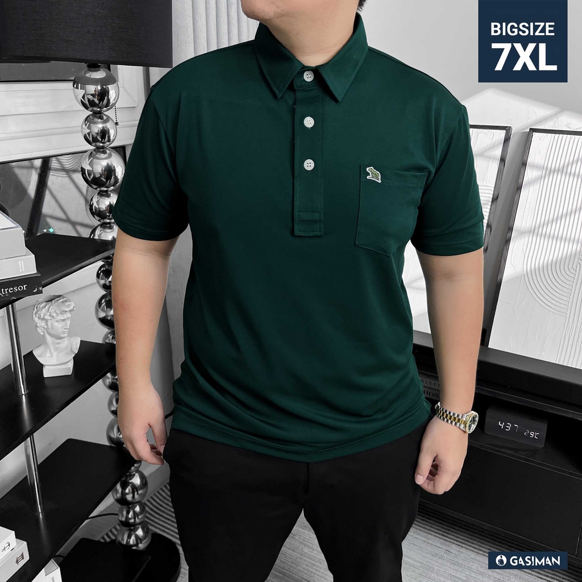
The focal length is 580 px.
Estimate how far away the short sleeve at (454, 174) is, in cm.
96.0
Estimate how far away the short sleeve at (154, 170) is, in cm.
96.5
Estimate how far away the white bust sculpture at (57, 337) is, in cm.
136.0
